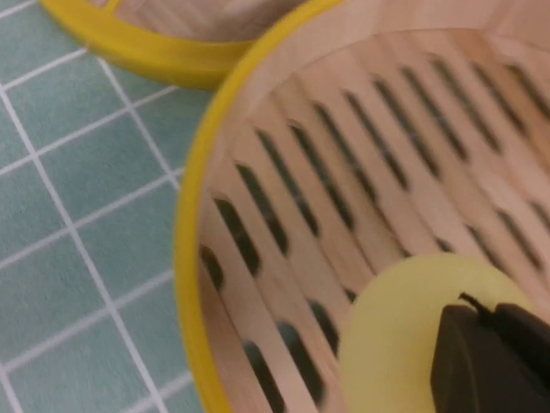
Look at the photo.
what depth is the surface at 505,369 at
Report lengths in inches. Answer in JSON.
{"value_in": 3.7}
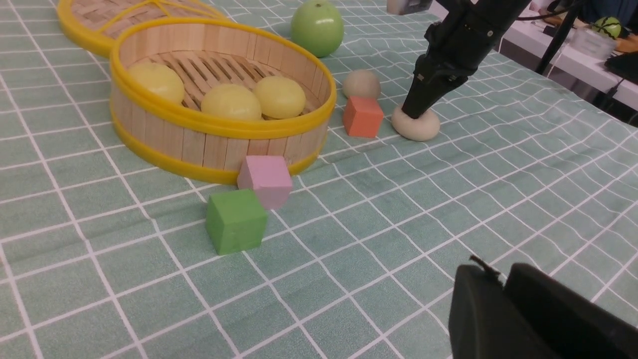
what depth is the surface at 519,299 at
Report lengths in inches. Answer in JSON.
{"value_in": 4.0}
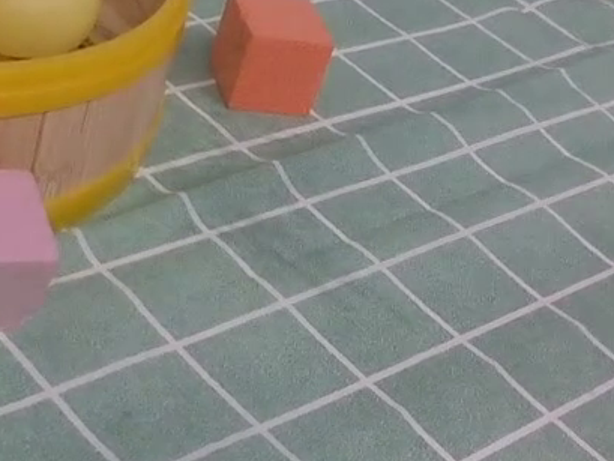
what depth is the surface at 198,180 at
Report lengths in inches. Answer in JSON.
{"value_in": 19.1}
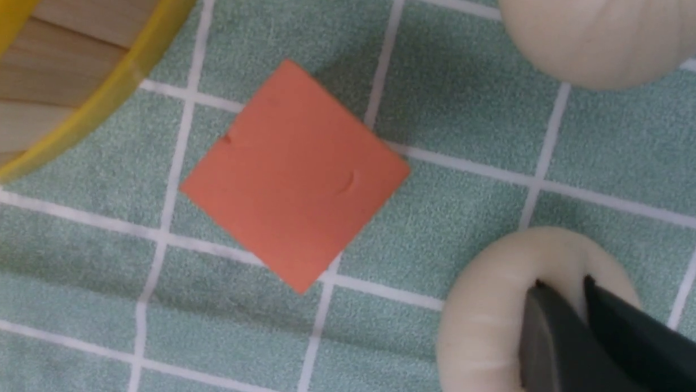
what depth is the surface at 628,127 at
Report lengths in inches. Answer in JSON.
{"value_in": 5.2}
